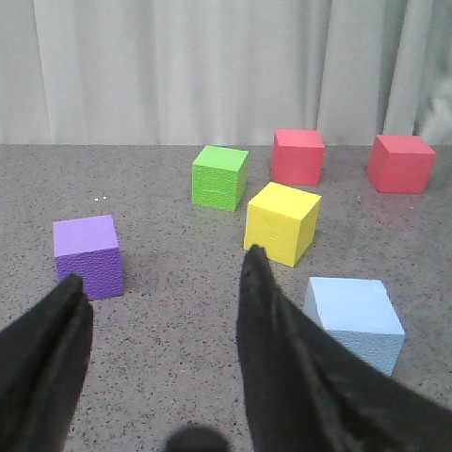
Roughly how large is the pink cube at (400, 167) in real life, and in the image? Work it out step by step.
True span ≈ 7.9 cm
Endpoints: (400, 192), (402, 135)
Span in the image = √((402 − 400)² + (192 − 135)²) = 57 px
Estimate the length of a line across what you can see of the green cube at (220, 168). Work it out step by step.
True span ≈ 8.1 cm
Endpoints: (215, 207), (224, 147)
Span in the image = √((224 − 215)² + (207 − 147)²) = 61 px
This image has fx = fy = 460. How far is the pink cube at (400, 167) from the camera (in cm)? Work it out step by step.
Distance from the camera = focal length × true span ÷ span in the image = 460 × 7.9 ÷ 57 = 63.8 cm
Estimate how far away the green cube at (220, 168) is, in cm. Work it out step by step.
Distance from the camera = focal length × true span ÷ span in the image = 460 × 8.1 ÷ 61 = 61.1 cm
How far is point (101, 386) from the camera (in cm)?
37.6
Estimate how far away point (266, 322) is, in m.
0.100
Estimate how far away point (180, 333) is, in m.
0.423
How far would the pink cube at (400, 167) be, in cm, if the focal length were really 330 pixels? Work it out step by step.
Distance from the camera = focal length × true span ÷ span in the image = 330 × 7.9 ÷ 57 = 45.7 cm
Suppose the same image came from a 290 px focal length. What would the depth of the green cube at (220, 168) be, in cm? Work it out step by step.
Distance from the camera = focal length × true span ÷ span in the image = 290 × 8.1 ÷ 61 = 38.5 cm
